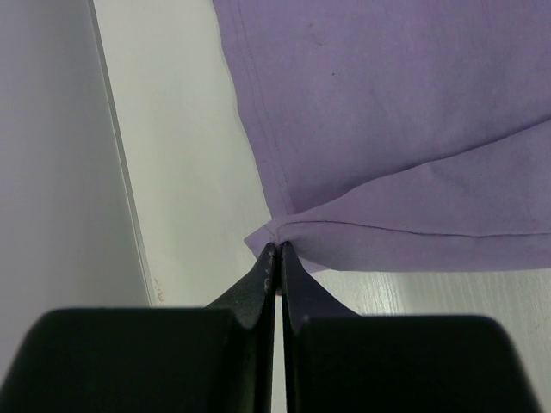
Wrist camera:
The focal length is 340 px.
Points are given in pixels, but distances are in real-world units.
Straight-line distance, the spot at (x=403, y=178) to the spot at (x=161, y=164): 19.4 cm.
Comparing the spot at (x=486, y=237) with the spot at (x=248, y=194), the nearer to the camera is the spot at (x=486, y=237).
From the camera's viewpoint, the farther of the spot at (x=161, y=164) and the spot at (x=464, y=56) is the spot at (x=161, y=164).
The spot at (x=139, y=64) sits 28.5 cm from the camera.
The actual distance between the spot at (x=139, y=64) and the spot at (x=464, y=56) is close to 24.6 cm.
